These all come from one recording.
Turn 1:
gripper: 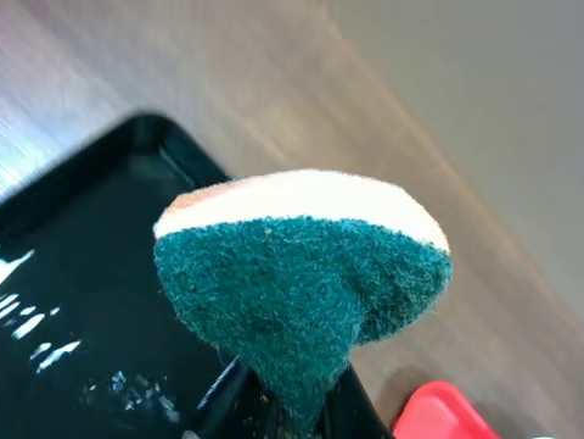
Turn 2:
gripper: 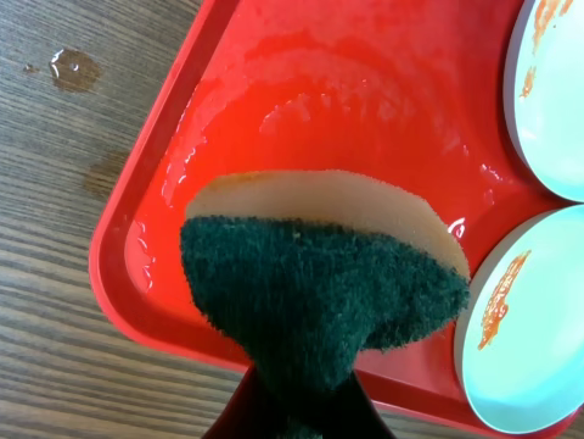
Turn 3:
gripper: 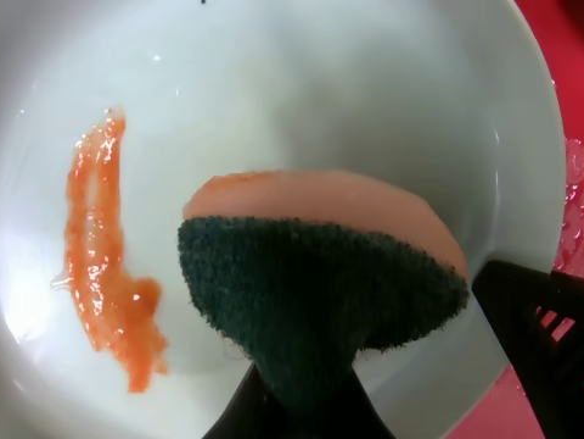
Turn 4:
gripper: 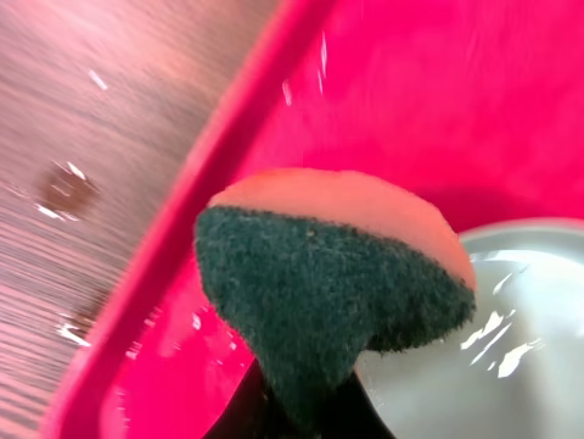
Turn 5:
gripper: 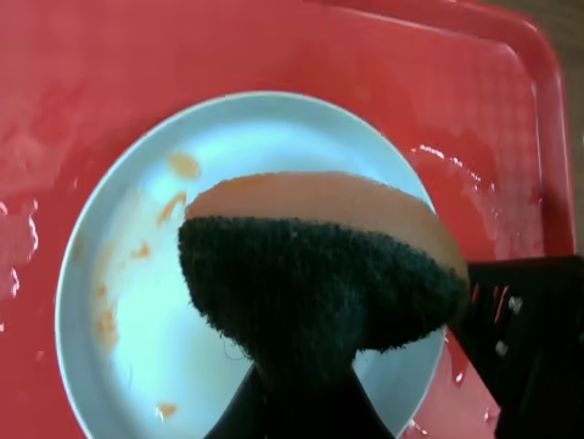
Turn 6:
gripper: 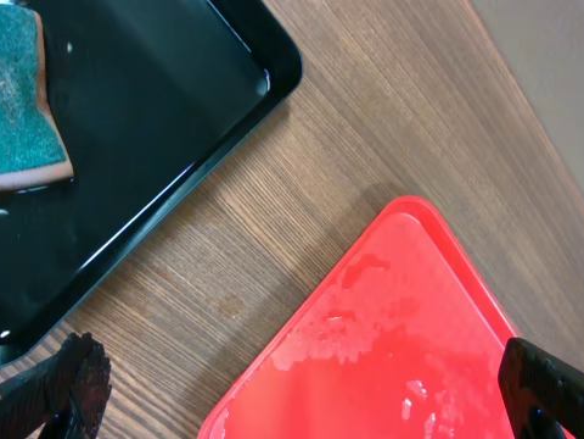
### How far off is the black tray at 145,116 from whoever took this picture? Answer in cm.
26.8

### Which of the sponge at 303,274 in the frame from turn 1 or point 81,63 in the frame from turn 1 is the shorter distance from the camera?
sponge at 303,274 in the frame from turn 1

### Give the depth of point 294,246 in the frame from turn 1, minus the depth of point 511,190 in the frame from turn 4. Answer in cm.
-8.6

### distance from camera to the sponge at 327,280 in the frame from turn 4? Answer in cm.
6.9

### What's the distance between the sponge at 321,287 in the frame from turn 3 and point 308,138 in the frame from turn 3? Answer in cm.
6.6

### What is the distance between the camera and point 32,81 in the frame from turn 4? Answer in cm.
13.7

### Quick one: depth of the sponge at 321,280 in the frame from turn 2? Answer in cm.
6.8

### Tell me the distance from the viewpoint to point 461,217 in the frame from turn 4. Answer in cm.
15.0

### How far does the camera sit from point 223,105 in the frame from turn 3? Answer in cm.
11.6

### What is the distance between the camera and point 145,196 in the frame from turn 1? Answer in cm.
30.2

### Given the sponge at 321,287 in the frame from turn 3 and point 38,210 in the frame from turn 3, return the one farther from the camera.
point 38,210 in the frame from turn 3

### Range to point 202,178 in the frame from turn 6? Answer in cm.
26.1

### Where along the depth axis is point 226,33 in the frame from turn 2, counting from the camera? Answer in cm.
18.9

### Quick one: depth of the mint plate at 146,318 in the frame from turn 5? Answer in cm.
17.0

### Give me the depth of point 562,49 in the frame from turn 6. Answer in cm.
41.9

